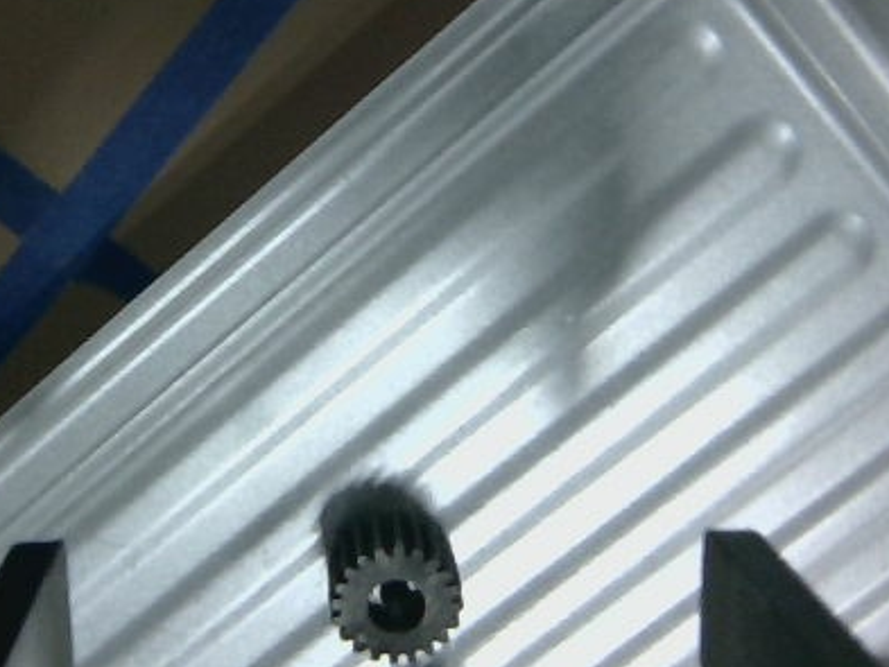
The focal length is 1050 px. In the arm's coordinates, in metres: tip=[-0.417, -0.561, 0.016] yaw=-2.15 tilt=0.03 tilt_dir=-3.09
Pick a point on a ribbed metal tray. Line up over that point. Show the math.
Ribbed metal tray: at (645, 272)
Where the gripper would land: (373, 533)
Gap right in the image ≈ 0.045 m
Gap up in the image ≈ 0.040 m
Image right, in the arm's axes = (cos(yaw), sin(yaw)) = (cos(-2.15), sin(-2.15)) = (-0.547, -0.837)
Image up, in the arm's axes = (-sin(yaw), cos(yaw)) = (0.837, -0.547)
Move = gap right × image right + gap up × image up = 0.045 × (-0.547, -0.837) + 0.040 × (0.837, -0.547) = (0.009, -0.060) m
Goal = tip + move = (-0.417, -0.561) + (0.009, -0.060) = (-0.408, -0.621) m
Distance to move = √(0.009² + (-0.060)²) = 0.061 m
Lined up already (within 0.02 m)? 0.061 ≥ 0.02, so no
